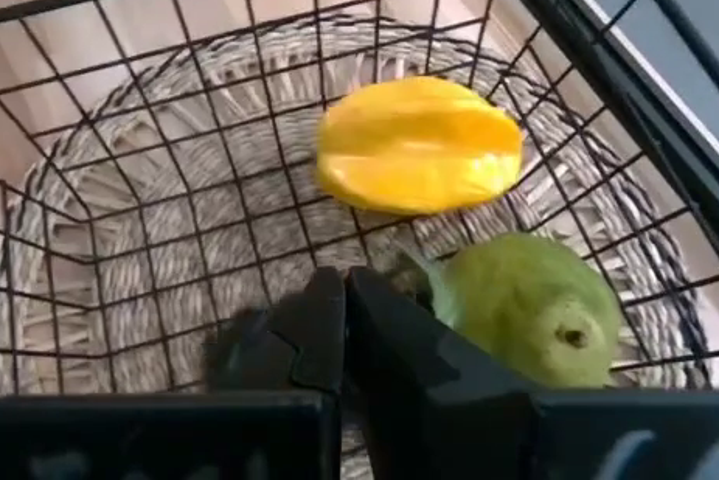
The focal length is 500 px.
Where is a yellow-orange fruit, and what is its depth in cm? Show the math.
Pixel: (420, 143)
Edge pixels: (317, 145), (522, 145)
Size in pixels = 522 - 317 = 205 px
Actual size ~ 9.8 cm
Distance from the camera = focal length * actual size / size in pixels = 500 * 9.8 / 205 = 23.9 cm
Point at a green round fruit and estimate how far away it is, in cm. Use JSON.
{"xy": [527, 308], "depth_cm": 17.8}
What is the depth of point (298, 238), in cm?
27.8
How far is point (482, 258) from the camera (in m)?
0.204
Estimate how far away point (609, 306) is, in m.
0.193
